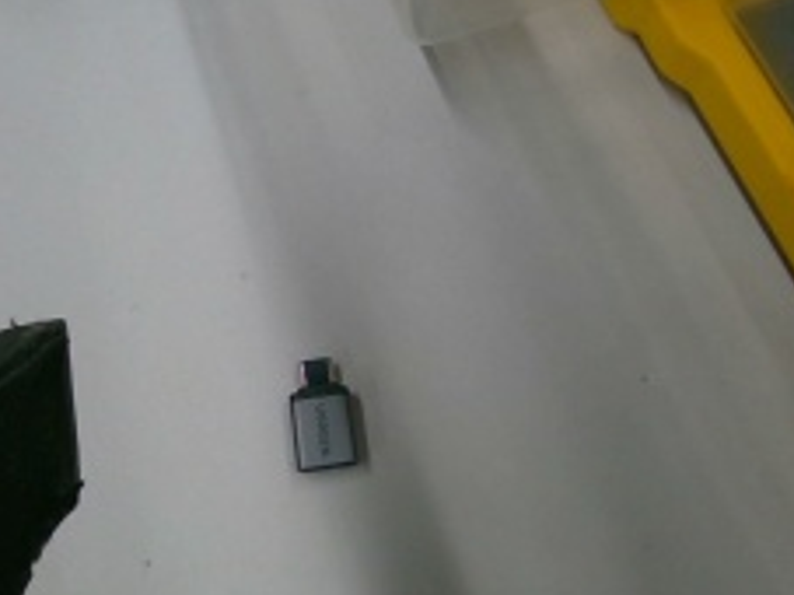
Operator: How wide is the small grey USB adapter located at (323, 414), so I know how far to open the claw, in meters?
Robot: 0.014 m
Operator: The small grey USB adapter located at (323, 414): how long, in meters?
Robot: 0.025 m
